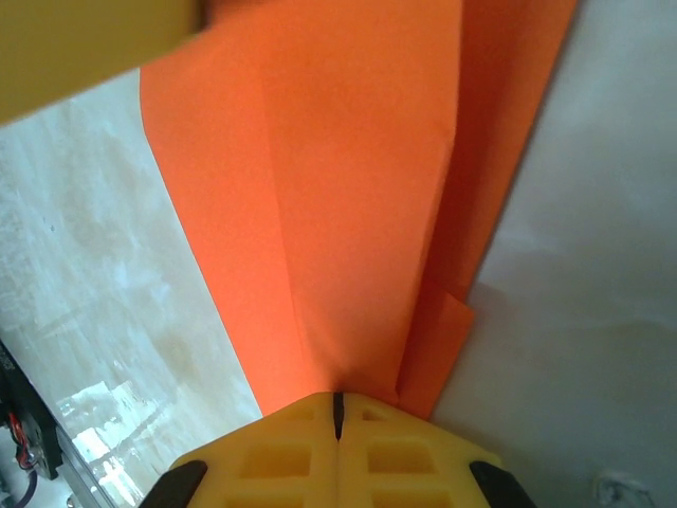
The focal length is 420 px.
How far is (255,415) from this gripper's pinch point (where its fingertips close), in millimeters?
39

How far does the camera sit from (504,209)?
0.061m

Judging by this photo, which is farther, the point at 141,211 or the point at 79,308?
the point at 79,308

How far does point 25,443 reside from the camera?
365 mm

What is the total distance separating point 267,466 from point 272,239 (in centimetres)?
4.5

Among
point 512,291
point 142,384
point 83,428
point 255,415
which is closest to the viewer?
point 512,291

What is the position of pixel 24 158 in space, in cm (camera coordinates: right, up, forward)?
(-14.9, 4.8, 19.5)

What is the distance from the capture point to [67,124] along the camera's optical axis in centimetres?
15.4

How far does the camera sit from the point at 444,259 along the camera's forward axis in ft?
0.222

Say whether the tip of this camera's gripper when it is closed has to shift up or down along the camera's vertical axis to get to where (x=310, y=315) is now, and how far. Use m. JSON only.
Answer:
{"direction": "up", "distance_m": 0.023}

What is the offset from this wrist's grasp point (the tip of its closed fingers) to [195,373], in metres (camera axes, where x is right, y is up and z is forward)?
(-0.049, -0.003, 0.045)

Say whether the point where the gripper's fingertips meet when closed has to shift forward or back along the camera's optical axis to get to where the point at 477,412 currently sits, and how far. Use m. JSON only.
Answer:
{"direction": "back", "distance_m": 0.021}

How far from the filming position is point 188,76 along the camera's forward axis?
0.095 meters

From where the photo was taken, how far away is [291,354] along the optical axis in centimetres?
9.9

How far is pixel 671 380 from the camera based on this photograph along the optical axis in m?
0.053

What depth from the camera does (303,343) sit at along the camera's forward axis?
0.311 ft

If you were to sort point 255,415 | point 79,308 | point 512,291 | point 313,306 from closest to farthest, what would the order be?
1. point 512,291
2. point 313,306
3. point 255,415
4. point 79,308

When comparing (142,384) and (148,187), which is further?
(142,384)

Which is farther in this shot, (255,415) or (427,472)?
(255,415)

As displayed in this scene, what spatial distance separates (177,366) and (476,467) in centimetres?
11.5

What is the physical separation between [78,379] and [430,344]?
0.784ft

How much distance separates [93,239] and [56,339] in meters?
0.118

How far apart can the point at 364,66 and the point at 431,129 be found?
15 millimetres

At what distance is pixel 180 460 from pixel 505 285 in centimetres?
5.8

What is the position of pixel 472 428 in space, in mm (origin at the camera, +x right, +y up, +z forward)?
(24, -30, 74)

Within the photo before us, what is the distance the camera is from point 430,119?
6.2cm

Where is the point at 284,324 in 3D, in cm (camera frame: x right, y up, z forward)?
(-1.3, -1.5, 9.7)
